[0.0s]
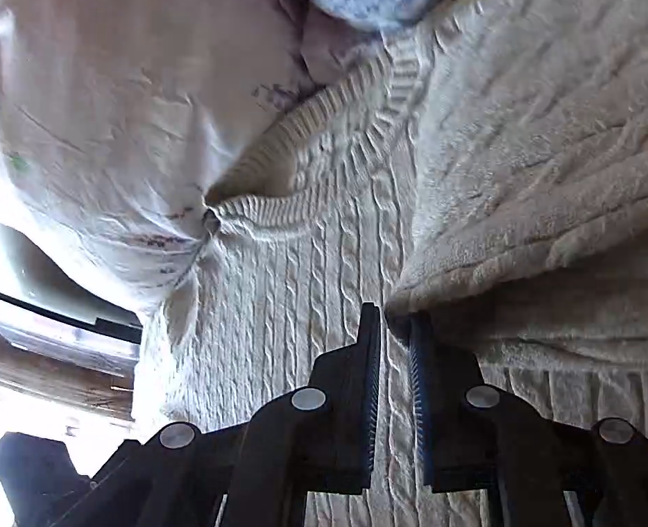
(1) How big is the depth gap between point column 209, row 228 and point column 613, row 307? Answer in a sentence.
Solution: From the viewpoint, point column 209, row 228 is farther than point column 613, row 307 by approximately 29.6 cm.
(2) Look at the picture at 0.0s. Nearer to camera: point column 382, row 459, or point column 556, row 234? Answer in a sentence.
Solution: Between point column 382, row 459 and point column 556, row 234, the one closer to the camera is point column 556, row 234.
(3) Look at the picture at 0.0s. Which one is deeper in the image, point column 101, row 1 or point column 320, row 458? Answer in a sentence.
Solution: Of point column 320, row 458 and point column 101, row 1, the one farther from the camera is point column 101, row 1.
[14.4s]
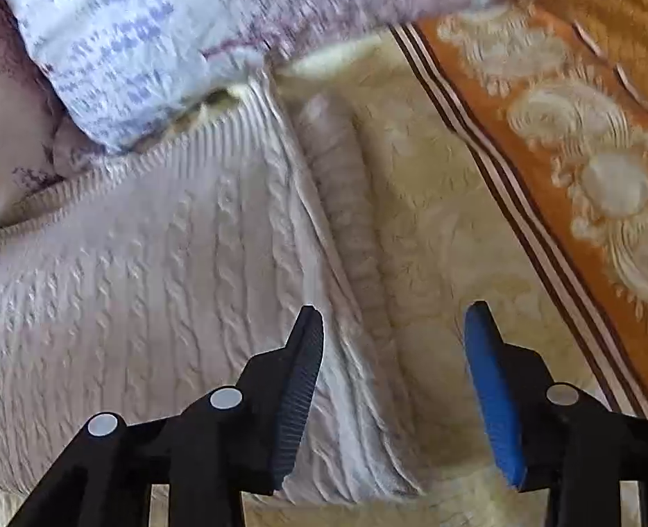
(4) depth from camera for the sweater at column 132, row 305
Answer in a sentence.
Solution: The distance between the lens and the sweater at column 132, row 305 is 20.1 cm.
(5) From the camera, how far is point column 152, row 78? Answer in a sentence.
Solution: In camera coordinates, point column 152, row 78 has a depth of 24.9 cm.
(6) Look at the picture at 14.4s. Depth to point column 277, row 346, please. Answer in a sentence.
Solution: In camera coordinates, point column 277, row 346 has a depth of 16.7 cm.
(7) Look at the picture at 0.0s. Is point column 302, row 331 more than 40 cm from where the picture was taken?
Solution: No.
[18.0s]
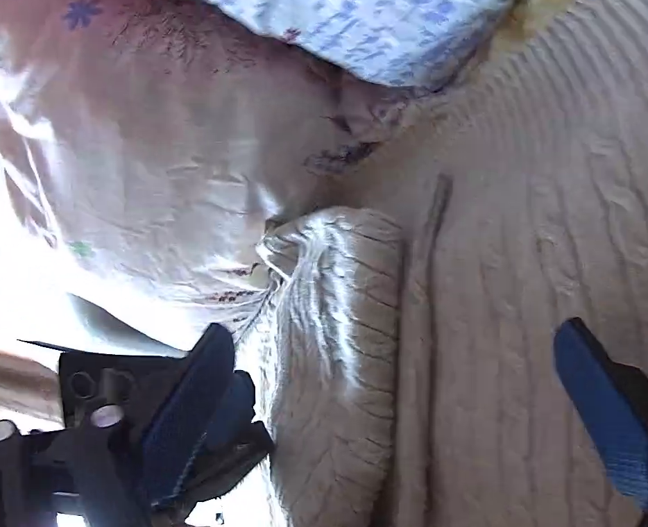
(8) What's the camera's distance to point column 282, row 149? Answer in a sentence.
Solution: From where the picture was taken, point column 282, row 149 is about 27.2 cm away.
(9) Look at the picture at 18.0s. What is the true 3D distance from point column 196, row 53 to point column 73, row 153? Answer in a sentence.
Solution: The real-world distance between point column 196, row 53 and point column 73, row 153 is approximately 11.5 cm.
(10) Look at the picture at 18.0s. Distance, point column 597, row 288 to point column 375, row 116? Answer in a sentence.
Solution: The 3D distance between point column 597, row 288 and point column 375, row 116 comes to 20.3 cm.
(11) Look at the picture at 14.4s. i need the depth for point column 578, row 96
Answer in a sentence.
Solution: The distance between the camera and point column 578, row 96 comes out to 18.4 cm.
